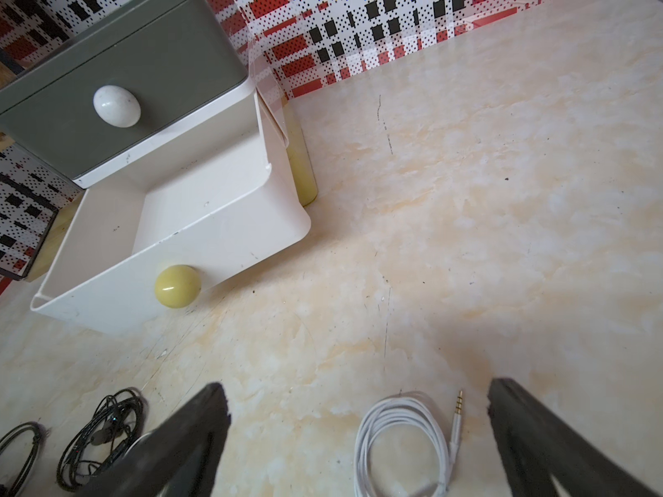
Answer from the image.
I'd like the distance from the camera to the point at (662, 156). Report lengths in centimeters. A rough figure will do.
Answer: About 21 centimeters
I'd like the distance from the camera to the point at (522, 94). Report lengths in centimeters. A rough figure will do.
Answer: About 32 centimeters
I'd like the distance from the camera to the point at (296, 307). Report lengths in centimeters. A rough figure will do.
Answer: About 29 centimeters
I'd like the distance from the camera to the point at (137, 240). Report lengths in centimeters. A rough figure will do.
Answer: About 32 centimeters
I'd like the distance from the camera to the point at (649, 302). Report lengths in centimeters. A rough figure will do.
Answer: About 17 centimeters
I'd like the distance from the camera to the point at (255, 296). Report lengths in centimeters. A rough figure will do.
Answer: About 32 centimeters
